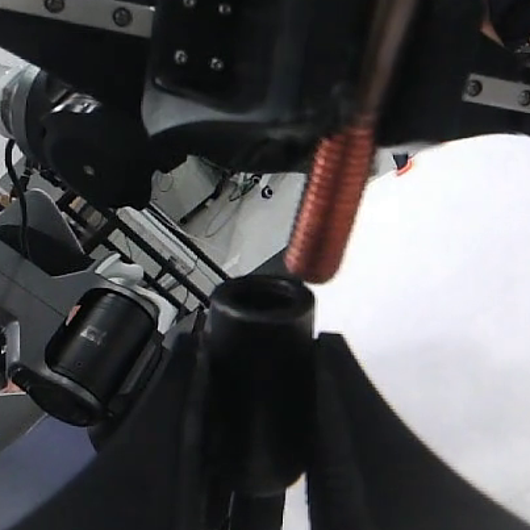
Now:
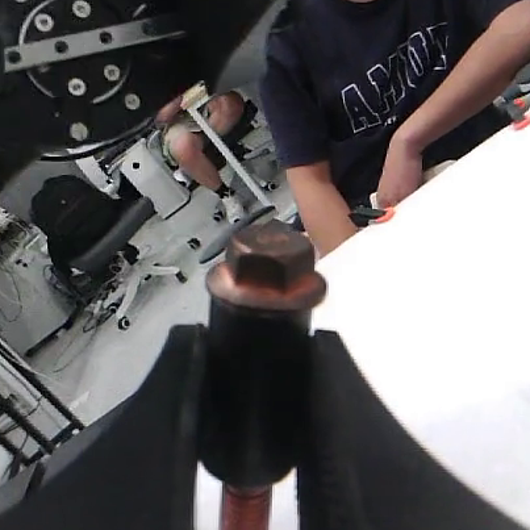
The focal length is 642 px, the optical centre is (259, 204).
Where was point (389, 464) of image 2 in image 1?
on the gripper
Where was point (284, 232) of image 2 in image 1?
moved
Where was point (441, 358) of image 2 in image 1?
out of view
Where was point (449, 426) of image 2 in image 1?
out of view
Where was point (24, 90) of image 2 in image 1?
moved
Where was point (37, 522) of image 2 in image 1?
on the gripper
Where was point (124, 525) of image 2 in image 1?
on the gripper
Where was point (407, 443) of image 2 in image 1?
on the gripper
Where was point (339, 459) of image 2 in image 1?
on the gripper
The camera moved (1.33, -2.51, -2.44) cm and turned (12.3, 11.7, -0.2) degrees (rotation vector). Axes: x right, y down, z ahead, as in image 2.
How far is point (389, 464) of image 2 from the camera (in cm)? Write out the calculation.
In image 1: it moves with the camera, so can't triangulate
Estimated depth ≈ 7.9 cm
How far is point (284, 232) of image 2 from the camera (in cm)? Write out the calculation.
In image 1: it moved, so can't triangulate
Estimated depth ≈ 11.0 cm
